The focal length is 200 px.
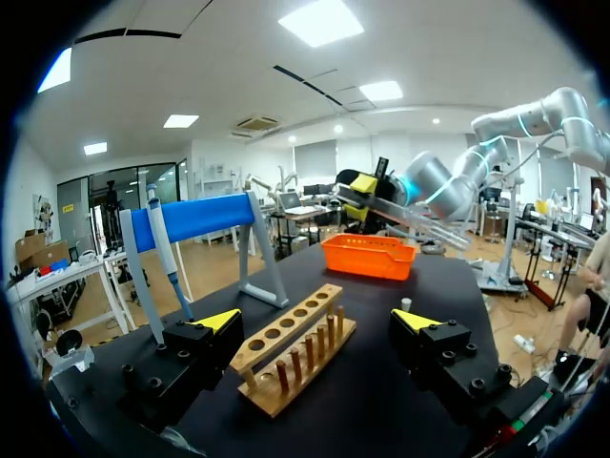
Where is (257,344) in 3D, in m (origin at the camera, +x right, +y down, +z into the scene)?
(-0.074, 0.137, 0.230)

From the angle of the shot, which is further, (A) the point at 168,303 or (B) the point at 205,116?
(B) the point at 205,116

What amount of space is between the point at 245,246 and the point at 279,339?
30.8 cm

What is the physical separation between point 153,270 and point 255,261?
6.343ft

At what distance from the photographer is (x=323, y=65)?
1.816 m

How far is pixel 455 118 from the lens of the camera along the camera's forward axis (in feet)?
9.394

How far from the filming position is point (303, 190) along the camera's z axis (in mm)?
6154

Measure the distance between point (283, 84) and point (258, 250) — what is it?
9.178 ft

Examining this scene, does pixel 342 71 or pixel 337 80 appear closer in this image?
pixel 342 71

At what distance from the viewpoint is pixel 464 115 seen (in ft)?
8.476

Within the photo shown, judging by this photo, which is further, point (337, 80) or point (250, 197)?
point (337, 80)

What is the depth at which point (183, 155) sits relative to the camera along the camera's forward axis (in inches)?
167.90

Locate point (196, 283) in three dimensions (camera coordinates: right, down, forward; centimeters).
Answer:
(-152.7, 57.8, 225.3)

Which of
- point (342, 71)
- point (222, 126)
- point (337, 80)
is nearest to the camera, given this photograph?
point (342, 71)

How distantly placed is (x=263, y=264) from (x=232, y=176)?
2996 mm

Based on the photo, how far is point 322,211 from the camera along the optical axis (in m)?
2.516

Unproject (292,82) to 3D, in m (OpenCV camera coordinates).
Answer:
(-0.327, -2.218, 2.229)

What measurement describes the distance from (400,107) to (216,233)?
4745mm

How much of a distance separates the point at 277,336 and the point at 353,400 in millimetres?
142

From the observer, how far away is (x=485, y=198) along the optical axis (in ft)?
11.418

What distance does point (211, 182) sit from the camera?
414.6cm

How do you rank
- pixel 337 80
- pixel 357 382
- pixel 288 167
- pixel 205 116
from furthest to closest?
1. pixel 288 167
2. pixel 205 116
3. pixel 337 80
4. pixel 357 382

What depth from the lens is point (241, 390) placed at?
0.210 metres
